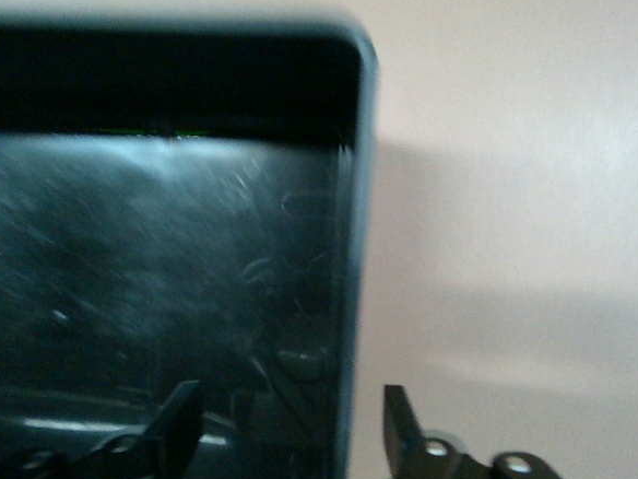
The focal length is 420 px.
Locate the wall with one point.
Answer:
[347,260]

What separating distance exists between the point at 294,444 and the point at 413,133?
0.176m

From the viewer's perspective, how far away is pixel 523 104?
0.208m

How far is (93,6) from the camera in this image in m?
0.225

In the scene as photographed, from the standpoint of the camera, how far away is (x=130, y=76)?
0.559 feet

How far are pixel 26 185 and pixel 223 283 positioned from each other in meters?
0.123

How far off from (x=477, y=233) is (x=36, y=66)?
20.8 centimetres

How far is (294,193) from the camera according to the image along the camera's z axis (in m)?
0.222

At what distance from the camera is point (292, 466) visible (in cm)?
22.7

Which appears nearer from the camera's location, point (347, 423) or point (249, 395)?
point (347, 423)

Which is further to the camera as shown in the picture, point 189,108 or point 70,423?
point 70,423

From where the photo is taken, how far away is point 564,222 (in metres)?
0.209

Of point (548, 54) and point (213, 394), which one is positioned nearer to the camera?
point (548, 54)

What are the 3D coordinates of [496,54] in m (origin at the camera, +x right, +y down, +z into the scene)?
(0.087, -0.091, 0.208)

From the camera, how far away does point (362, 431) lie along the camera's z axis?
0.224 metres

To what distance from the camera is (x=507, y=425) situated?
217mm

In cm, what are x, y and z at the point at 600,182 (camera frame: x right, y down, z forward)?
(13.9, -2.8, 20.7)

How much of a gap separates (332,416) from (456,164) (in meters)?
0.143
